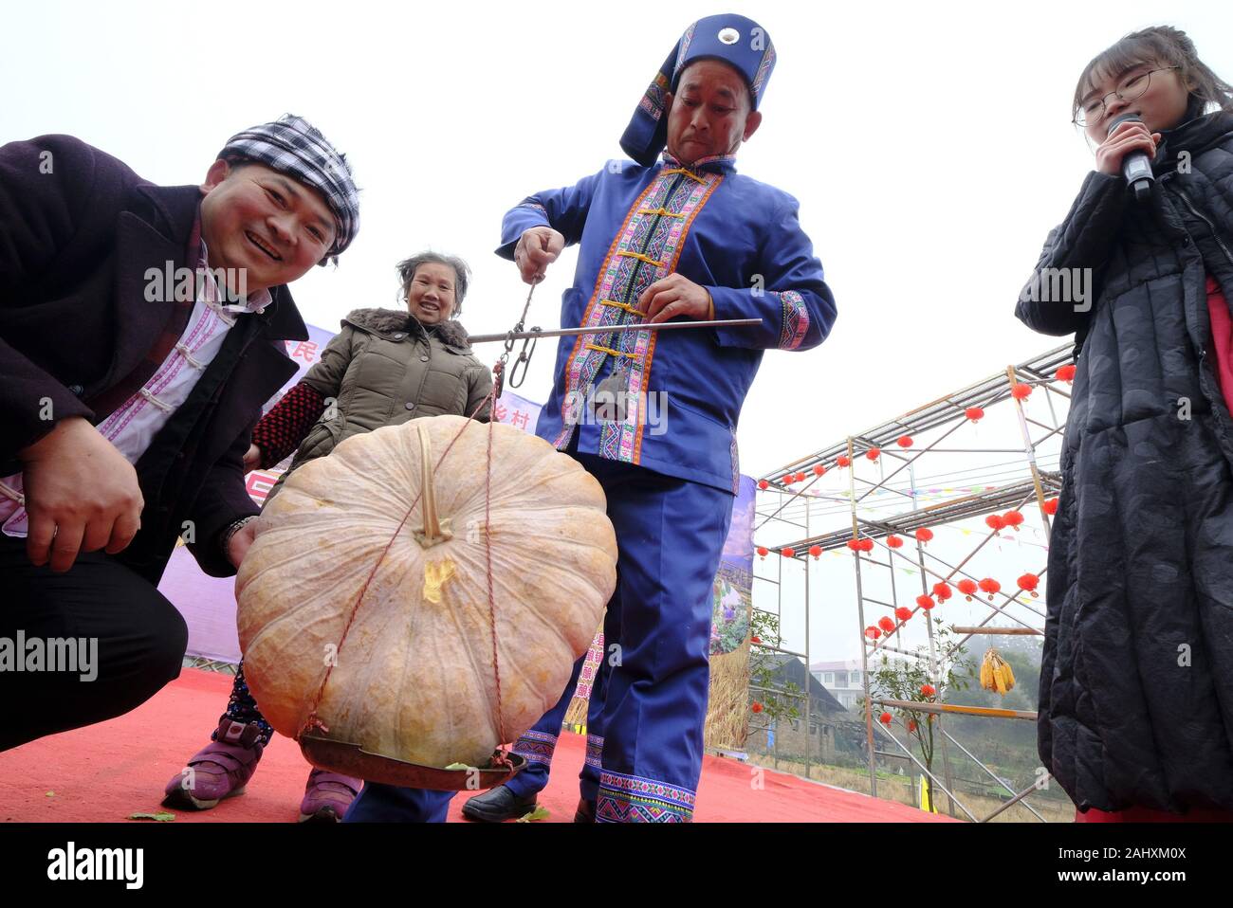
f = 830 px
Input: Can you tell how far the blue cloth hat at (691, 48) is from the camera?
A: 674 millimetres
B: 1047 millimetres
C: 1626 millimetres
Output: C
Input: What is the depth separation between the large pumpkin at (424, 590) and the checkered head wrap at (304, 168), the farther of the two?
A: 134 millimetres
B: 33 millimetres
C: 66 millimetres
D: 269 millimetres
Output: D
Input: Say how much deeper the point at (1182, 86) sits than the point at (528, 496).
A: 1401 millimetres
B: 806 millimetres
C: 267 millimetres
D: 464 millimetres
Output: D
